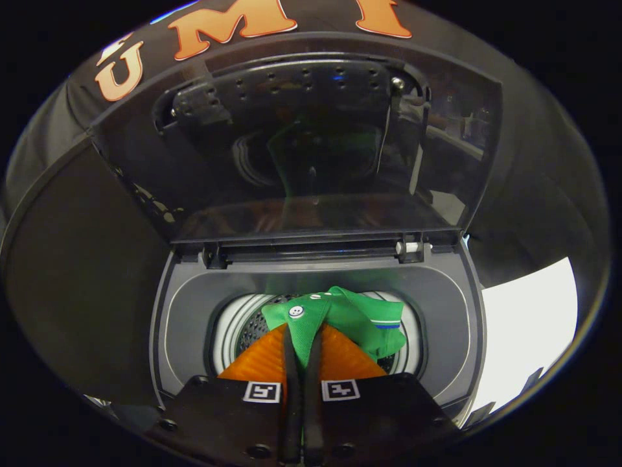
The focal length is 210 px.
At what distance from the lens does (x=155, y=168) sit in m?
0.152

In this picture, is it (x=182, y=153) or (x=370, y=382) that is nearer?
(x=370, y=382)

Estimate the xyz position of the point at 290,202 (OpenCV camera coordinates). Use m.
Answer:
(-0.019, -0.034, 0.198)

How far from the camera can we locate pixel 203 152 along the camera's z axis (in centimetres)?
14.7

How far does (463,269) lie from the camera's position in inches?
8.53

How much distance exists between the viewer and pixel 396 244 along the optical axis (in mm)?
247

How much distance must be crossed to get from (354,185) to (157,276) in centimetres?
27.4

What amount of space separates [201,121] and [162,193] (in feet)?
0.332

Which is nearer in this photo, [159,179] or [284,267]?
[159,179]

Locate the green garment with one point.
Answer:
(345, 318)

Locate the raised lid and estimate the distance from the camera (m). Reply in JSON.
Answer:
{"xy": [297, 149], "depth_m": 0.153}

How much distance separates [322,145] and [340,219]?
0.303 feet

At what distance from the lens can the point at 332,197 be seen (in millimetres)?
194

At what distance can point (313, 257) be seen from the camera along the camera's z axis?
25.0 centimetres

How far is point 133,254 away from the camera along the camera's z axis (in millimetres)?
197

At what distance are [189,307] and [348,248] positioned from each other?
0.223 m

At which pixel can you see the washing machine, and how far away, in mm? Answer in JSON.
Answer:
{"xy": [186, 311], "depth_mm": 224}

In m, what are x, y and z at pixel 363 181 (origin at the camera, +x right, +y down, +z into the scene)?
(0.047, -0.052, 0.179)

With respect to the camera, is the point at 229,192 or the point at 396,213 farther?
the point at 396,213

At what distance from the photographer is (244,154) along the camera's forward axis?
154mm
